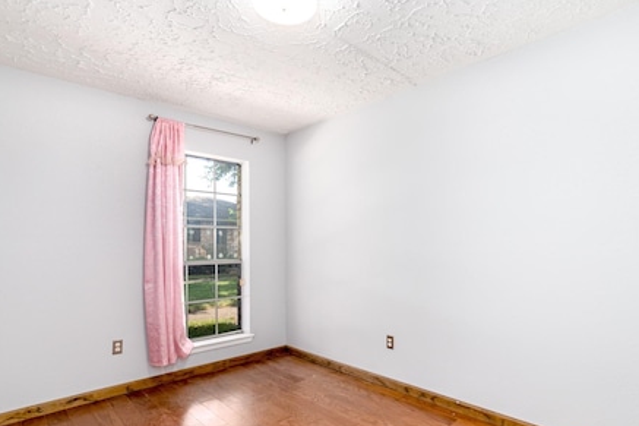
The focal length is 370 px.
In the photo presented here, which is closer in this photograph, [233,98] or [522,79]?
[522,79]

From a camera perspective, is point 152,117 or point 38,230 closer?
point 38,230

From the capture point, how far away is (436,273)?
2624 millimetres

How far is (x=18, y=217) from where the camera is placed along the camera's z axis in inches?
102

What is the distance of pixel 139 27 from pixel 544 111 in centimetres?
237

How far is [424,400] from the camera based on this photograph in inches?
102

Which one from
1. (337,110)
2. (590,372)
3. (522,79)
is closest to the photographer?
(590,372)

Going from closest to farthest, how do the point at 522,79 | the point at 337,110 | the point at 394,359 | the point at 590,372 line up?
1. the point at 590,372
2. the point at 522,79
3. the point at 394,359
4. the point at 337,110

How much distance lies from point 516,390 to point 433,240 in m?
1.09

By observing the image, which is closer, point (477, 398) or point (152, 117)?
point (477, 398)

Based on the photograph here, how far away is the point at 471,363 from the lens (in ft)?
7.77

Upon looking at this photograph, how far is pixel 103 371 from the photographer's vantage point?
2812 millimetres

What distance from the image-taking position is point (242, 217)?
3.85 meters

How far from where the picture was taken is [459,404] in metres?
2.39

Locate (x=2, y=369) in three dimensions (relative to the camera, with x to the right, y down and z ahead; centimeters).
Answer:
(-207, 103, 244)

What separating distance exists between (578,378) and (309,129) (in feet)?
9.94

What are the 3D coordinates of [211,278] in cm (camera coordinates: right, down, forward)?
(-105, 66, 361)

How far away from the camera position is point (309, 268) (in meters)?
3.73

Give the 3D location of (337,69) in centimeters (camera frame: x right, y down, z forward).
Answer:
(13, -98, 262)

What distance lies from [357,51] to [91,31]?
60.4 inches

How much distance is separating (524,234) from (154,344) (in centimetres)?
288

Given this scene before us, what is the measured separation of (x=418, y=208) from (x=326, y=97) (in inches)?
46.9

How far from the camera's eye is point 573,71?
206cm
